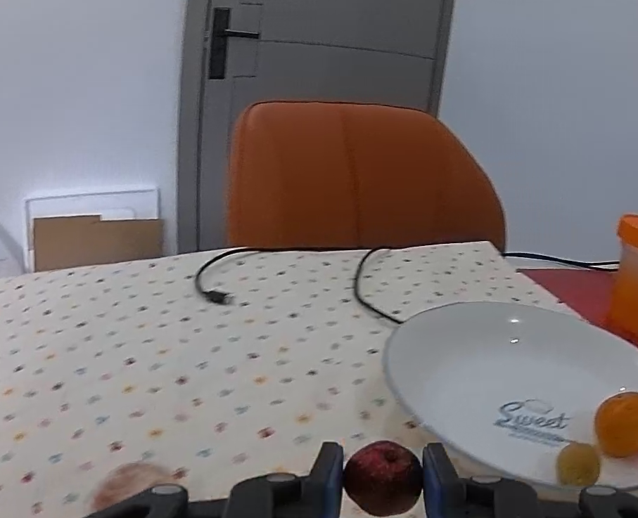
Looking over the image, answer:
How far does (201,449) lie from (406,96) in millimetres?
1712

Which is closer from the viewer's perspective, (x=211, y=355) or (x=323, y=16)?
(x=211, y=355)

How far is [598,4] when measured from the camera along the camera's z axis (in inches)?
40.79

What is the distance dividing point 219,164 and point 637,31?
4.270 feet

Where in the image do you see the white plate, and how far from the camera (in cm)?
[483,353], 37.0 cm

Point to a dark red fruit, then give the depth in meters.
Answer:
(383, 478), 0.127 meters

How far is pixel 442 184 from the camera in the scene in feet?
2.673

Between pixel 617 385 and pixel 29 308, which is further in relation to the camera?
pixel 29 308

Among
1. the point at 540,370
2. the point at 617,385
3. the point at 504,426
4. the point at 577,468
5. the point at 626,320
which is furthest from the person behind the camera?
the point at 626,320

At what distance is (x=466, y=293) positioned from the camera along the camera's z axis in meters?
0.515

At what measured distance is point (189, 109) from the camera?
5.354 feet

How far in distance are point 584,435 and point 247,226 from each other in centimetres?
42.9

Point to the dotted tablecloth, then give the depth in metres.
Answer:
(40,367), 0.343 metres

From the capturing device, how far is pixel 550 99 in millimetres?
1249

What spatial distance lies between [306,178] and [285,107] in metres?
0.108

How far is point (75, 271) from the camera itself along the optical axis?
20.18 inches

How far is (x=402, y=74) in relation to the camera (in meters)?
1.770

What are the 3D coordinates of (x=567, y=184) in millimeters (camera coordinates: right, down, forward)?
(615, -203, 1208)

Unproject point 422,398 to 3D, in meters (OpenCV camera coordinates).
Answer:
(0.063, 0.085, 0.310)

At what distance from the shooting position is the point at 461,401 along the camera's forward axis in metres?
0.327
